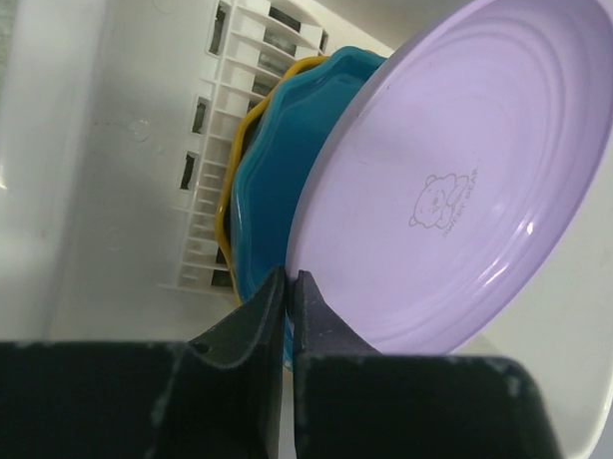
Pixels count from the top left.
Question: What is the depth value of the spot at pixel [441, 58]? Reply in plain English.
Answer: Around 138 mm.

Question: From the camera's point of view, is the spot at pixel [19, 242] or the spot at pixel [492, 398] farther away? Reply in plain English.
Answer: The spot at pixel [19, 242] is further away.

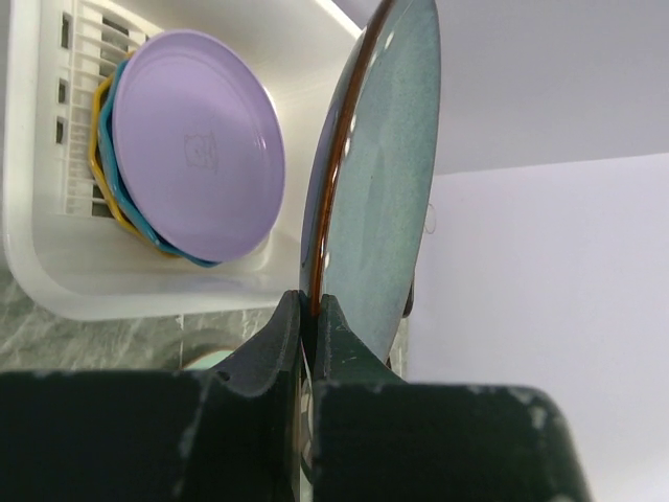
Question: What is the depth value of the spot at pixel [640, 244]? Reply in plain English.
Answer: Around 740 mm.

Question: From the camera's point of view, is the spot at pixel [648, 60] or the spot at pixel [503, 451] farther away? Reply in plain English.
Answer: The spot at pixel [648, 60] is further away.

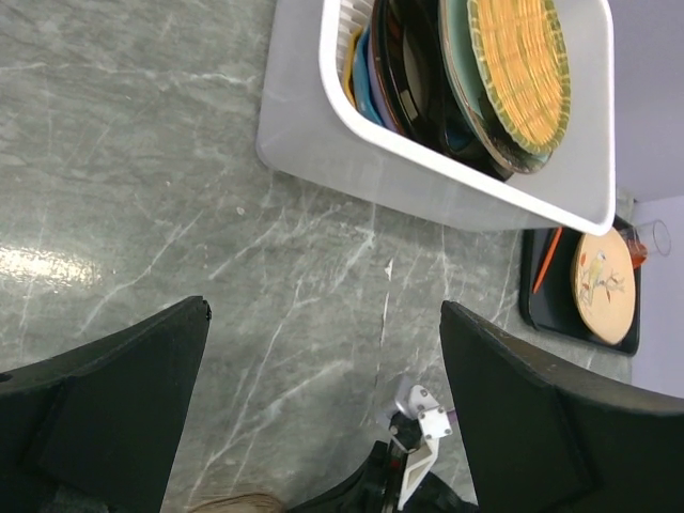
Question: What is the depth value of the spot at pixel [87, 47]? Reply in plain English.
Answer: Around 319 mm.

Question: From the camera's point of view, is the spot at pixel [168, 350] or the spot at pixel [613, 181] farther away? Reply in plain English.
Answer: The spot at pixel [613, 181] is further away.

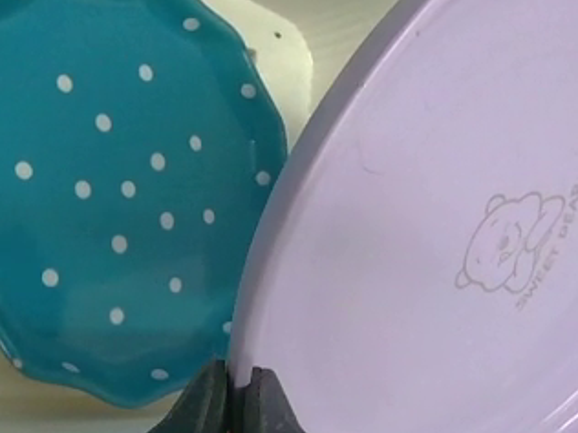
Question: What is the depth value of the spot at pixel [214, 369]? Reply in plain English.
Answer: Around 135 mm.

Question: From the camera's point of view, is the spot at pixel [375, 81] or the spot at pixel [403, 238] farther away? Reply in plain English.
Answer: The spot at pixel [403, 238] is further away.

